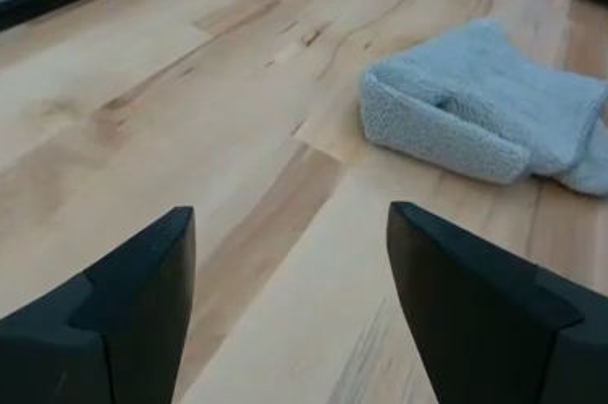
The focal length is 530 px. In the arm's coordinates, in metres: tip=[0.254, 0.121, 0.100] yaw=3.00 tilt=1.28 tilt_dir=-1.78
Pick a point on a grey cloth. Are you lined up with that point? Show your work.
Grey cloth: at (485, 113)
Going straight down, the gripper lands: below the image
Error right in the image ≈ 0.145 m
Error up in the image ≈ 0.170 m
Image right, in the arm's axes = (cos(yaw), sin(yaw)) = (cos(3.00), sin(3.00)) = (-0.990, 0.141)
Image up, in the arm's axes = (-sin(yaw), cos(yaw)) = (-0.141, -0.990)
Move = error right × image right + error up × image up = 0.145 × (-0.990, 0.141) + 0.170 × (-0.141, -0.990) = (-0.168, -0.148) m
Target = tip + move = (0.254, 0.121) + (-0.168, -0.148) = (0.086, -0.027) m
Length of the move = √((-0.168)² + (-0.148)²) = 0.224 m
Lined up (within 0.02 m)? 0.224 ≥ 0.02, so no
